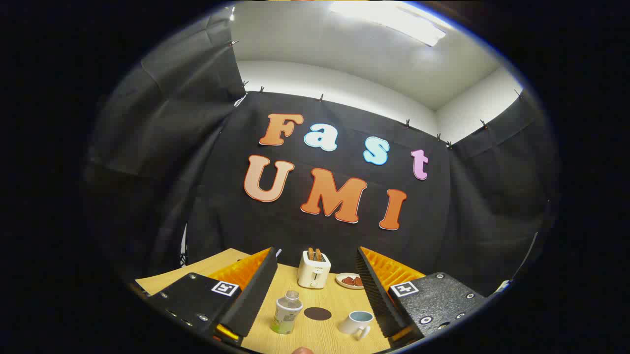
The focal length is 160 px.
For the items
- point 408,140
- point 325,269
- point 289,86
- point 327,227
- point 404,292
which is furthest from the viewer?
point 289,86

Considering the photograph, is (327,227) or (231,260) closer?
(231,260)

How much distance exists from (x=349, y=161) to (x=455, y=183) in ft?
3.342

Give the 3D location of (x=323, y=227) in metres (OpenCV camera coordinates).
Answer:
(0.020, 0.288, 0.875)

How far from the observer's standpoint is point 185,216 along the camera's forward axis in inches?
29.19

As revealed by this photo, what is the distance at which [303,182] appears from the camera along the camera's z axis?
937mm

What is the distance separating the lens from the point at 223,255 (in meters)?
0.646

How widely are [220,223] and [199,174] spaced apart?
391 millimetres

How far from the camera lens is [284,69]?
1986 mm

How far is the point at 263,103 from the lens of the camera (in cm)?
112.2

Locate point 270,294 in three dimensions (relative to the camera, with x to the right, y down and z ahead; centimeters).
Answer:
(-18.1, 47.5, 44.2)

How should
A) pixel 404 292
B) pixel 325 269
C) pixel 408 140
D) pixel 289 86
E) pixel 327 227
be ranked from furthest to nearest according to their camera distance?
1. pixel 289 86
2. pixel 408 140
3. pixel 327 227
4. pixel 325 269
5. pixel 404 292

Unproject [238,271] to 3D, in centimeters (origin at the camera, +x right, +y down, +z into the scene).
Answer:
(-6.4, 8.0, 9.8)

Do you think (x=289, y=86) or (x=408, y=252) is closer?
(x=408, y=252)

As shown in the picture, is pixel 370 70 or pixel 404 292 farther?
pixel 370 70

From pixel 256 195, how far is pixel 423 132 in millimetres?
1516

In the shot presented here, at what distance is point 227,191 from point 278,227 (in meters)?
0.415

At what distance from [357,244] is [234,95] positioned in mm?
1545

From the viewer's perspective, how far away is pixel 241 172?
0.928m

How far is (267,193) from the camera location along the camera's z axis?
90.1 cm

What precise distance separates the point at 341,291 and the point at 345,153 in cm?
91.0

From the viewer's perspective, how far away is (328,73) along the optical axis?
2080 millimetres

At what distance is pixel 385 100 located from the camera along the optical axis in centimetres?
210.8
